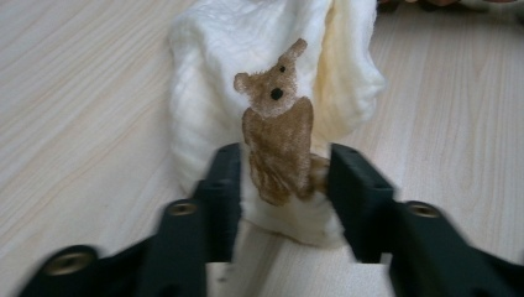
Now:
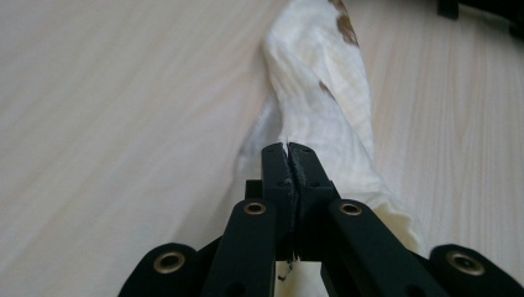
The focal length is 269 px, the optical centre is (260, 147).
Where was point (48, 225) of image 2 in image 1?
[71, 121]
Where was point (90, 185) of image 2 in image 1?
[111, 90]
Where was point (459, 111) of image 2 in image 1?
[478, 48]
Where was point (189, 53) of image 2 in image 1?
out of view
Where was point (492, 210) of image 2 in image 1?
[509, 135]
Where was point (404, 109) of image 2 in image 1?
[421, 44]
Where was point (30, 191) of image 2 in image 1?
[54, 92]
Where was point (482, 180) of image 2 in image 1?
[500, 108]
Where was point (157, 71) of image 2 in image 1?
out of view
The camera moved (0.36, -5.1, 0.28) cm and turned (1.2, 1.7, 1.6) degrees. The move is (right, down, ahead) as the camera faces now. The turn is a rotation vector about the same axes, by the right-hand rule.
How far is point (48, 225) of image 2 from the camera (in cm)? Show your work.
Same point in image 1: (71, 121)
Lens distortion: small
Without the rotation = (71, 121) rotated by (-1.2, -1.7, -1.6) degrees = (59, 132)
Shift in y = 132 − 225 = -93 px
Pixels from centre = 132 − 147 = -15 px
Depth = (focal length × move down − pixels from centre × move ahead) / shift = (269 × (-5.1) − (-15) × 0.28) / (-93) = (-1371.9 − (-4.2)) / (-93) = -1367.7 / (-93) = 14.7 cm
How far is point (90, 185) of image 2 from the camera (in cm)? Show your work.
Same point in image 1: (111, 90)
Lens distortion: small
Without the rotation = (111, 90) rotated by (-1.2, -1.7, -1.6) degrees = (100, 99)
Shift in y = 99 − 185 = -86 px
Pixels from centre = 99 − 147 = -48 px
Depth = (focal length × move down − pixels from centre × move ahead) / shift = (269 × (-5.1) − (-48) × 0.28) / (-86) = (-1371.9 − (-13.44)) / (-86) = -1358.46 / (-86) = 15.8 cm
